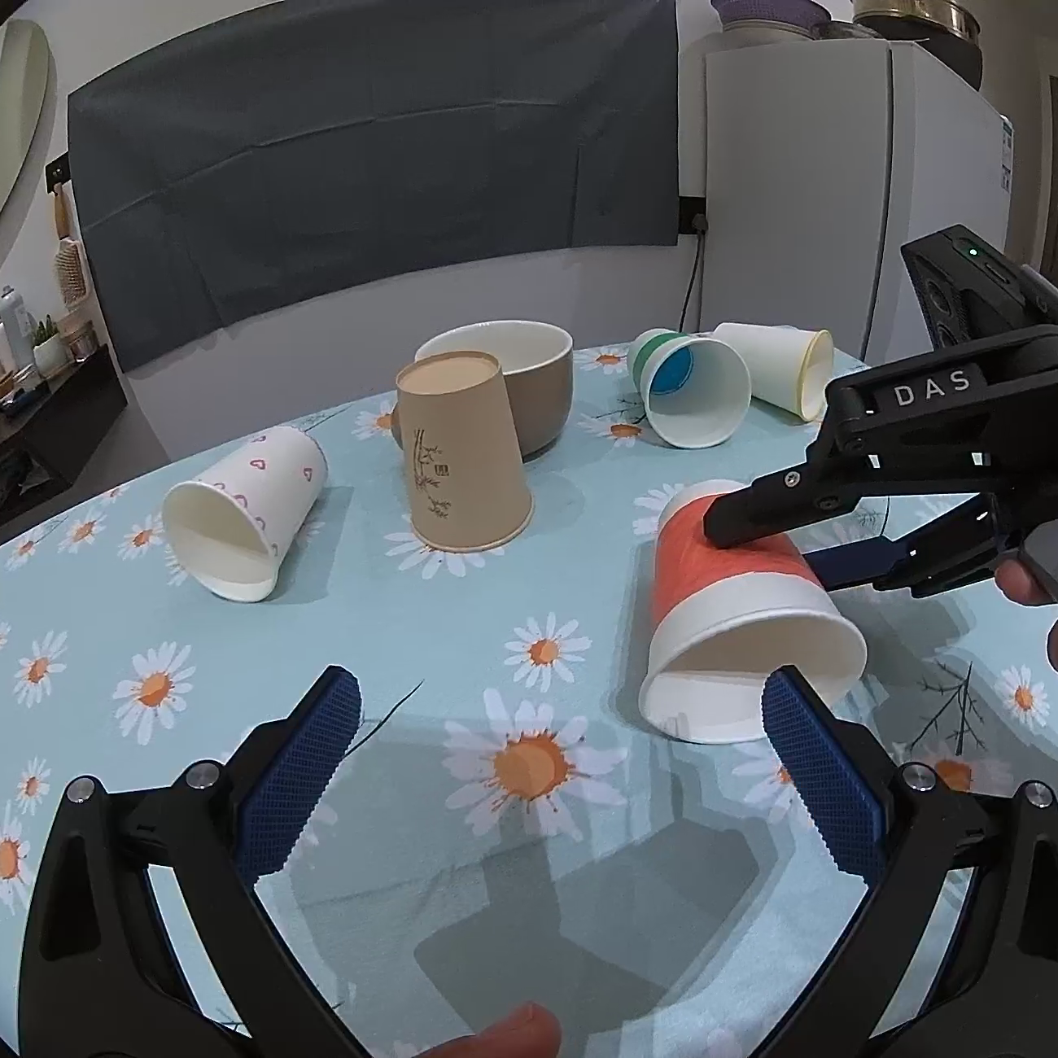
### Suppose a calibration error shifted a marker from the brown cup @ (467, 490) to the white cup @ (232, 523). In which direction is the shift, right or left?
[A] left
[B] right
A

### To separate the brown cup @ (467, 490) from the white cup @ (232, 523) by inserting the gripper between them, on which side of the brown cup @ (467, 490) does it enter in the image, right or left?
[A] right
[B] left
B

